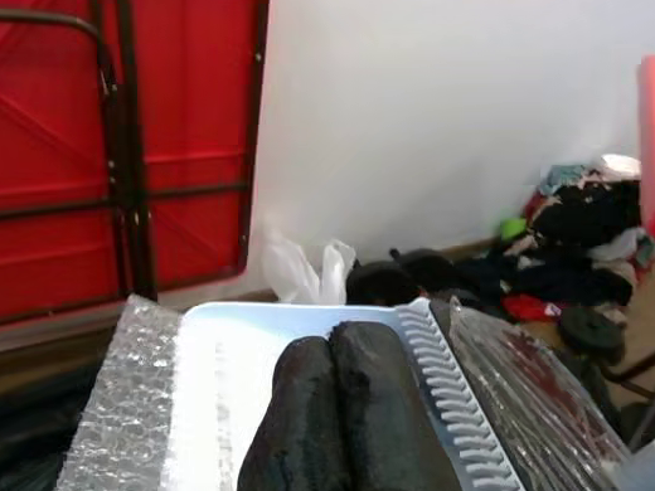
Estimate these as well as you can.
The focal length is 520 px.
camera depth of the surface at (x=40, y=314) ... 881 millimeters
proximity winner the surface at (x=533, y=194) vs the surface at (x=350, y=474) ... the surface at (x=350, y=474)
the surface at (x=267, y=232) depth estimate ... 1099 millimeters
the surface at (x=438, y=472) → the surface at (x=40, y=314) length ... 975 millimeters
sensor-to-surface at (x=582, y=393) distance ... 246 millimeters
